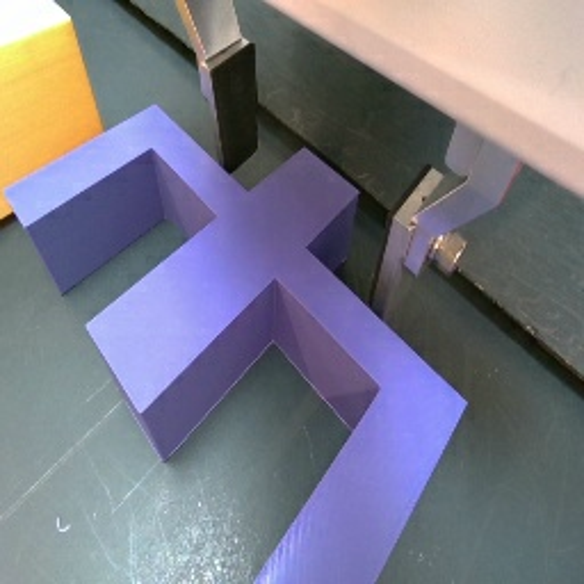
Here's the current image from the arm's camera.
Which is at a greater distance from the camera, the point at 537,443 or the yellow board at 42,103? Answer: The yellow board at 42,103
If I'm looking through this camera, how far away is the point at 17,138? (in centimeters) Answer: 15.0 cm
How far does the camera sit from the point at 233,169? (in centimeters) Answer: 17.2 cm
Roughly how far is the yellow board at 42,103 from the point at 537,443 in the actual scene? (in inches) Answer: 8.8 in
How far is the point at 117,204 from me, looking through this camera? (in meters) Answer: 0.148 m
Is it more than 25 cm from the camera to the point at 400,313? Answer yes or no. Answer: No
